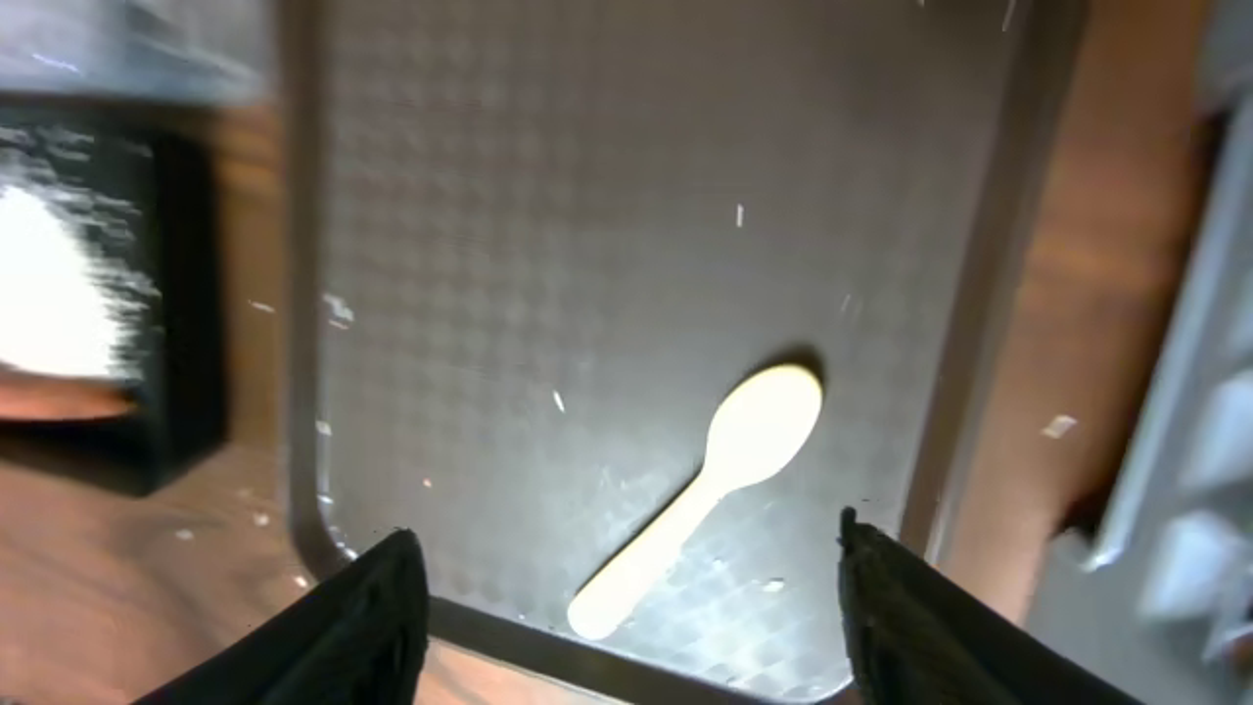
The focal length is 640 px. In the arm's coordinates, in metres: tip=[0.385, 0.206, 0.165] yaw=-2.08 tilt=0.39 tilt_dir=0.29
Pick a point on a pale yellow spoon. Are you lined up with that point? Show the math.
Pale yellow spoon: pixel (764, 422)
Where the gripper would land: (743, 372)
Gap right in the image ≈ 0.009 m
Gap up in the image ≈ -0.017 m
Image right, in the arm's axes = (cos(yaw), sin(yaw)) = (cos(-2.08), sin(-2.08)) = (-0.487, -0.873)
Image up, in the arm's axes = (-sin(yaw), cos(yaw)) = (0.873, -0.487)
Move = gap right × image right + gap up × image up = 0.009 × (-0.487, -0.873) + (-0.017) × (0.873, -0.487) = (-0.019, 0.000) m
Goal = tip + move = (0.385, 0.206) + (-0.019, 0.000) = (0.366, 0.206) m
Length of the move = √((-0.019)² + 0.000²) = 0.019 m
Lined up (within 0.02 m)? 0.019 < 0.02, so yes
